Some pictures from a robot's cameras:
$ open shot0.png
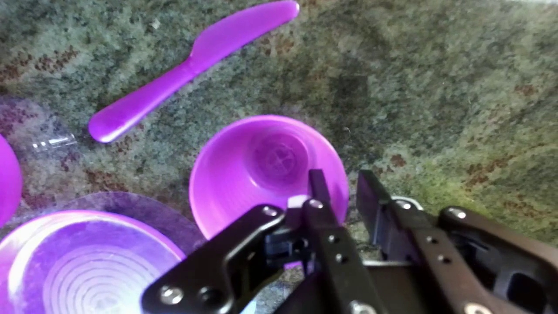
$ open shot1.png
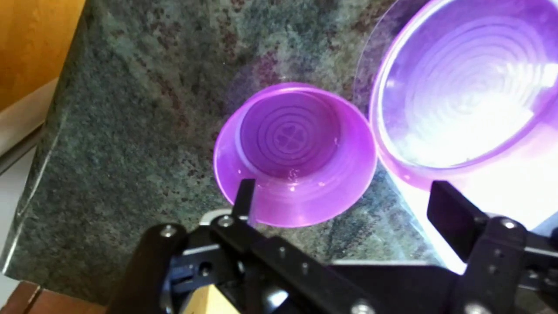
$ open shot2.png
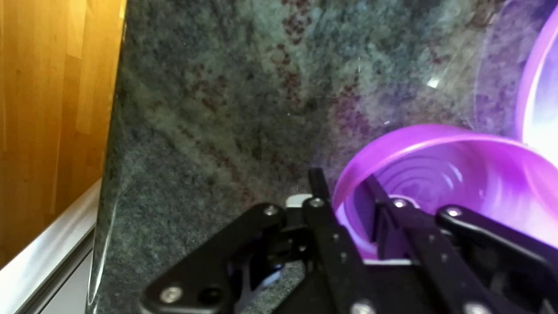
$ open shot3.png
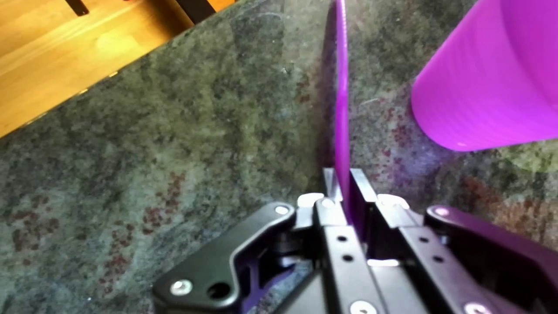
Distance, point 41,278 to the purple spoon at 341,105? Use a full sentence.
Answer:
Going straight from point 41,278 to the purple spoon at 341,105 covers 0.170 m.
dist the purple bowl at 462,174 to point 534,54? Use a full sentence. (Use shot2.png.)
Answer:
The distance of the purple bowl at 462,174 from point 534,54 is about 0.067 m.
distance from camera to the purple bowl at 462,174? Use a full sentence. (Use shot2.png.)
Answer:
The distance from the camera to the purple bowl at 462,174 is 0.178 m.
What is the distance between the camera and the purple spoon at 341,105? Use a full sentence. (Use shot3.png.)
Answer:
Measured from the camera, the purple spoon at 341,105 is 0.174 m away.
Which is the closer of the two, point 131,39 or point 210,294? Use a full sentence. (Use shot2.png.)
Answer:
Depth-wise, of point 131,39 and point 210,294, the nearer is point 210,294.
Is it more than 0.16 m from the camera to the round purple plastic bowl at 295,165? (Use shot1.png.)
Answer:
Yep
